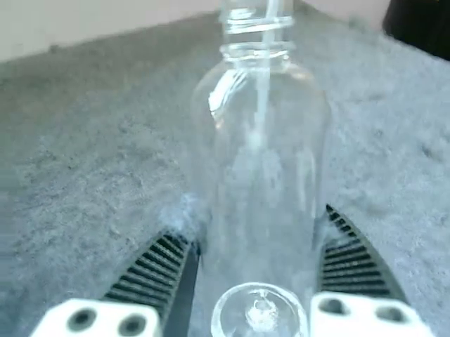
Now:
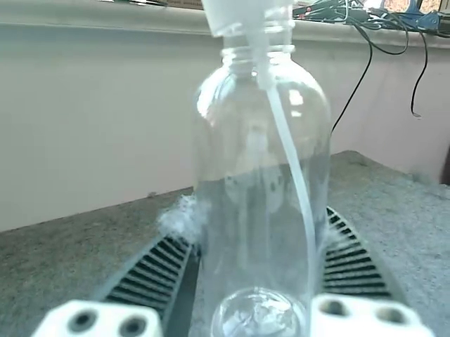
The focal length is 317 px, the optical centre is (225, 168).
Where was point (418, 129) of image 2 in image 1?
out of view
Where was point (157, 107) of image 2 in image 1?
out of view
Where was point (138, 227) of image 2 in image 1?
[47, 83]
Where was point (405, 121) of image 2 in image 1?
out of view
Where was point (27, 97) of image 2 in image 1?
out of view
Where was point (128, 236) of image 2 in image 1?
[34, 93]
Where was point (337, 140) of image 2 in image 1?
out of view
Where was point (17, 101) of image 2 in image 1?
out of view
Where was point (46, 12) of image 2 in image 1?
out of view
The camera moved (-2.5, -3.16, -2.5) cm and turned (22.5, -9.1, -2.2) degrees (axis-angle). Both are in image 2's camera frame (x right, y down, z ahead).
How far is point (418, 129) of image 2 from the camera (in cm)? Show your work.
In image 1: out of view, so can't triangulate
Depth ≈ 84.8 cm
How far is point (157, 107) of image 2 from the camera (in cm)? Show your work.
In image 1: out of view, so can't triangulate
Depth ≈ 44.4 cm
